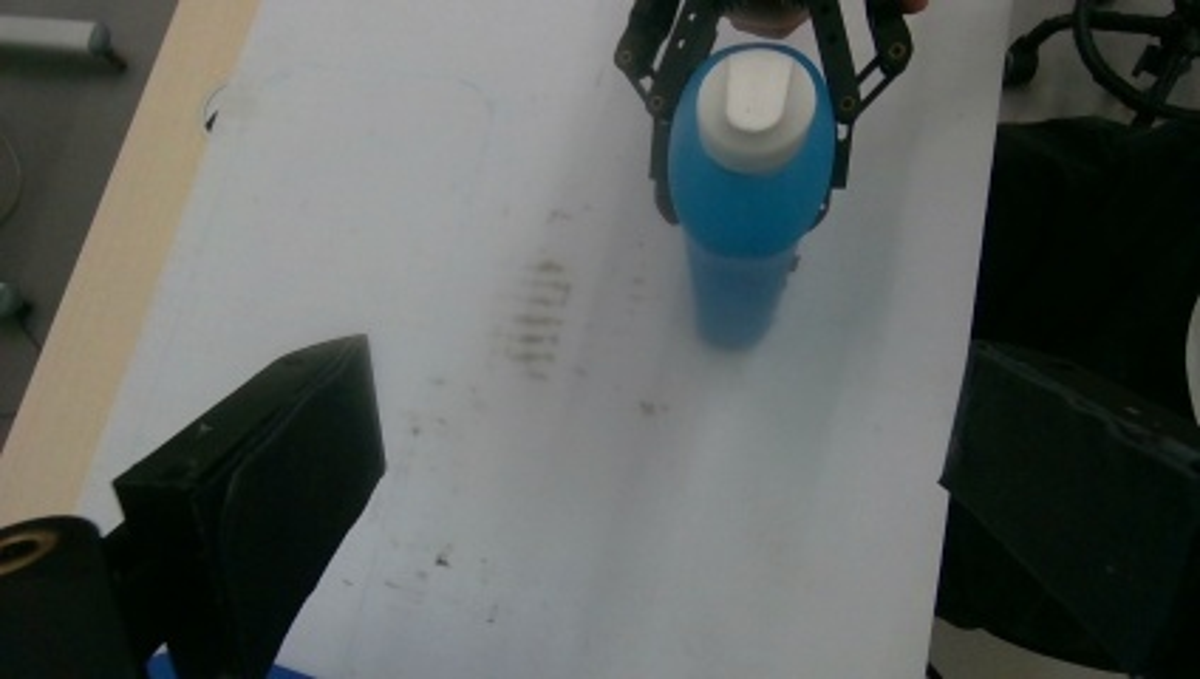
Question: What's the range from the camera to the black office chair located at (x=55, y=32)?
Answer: 50.0 inches

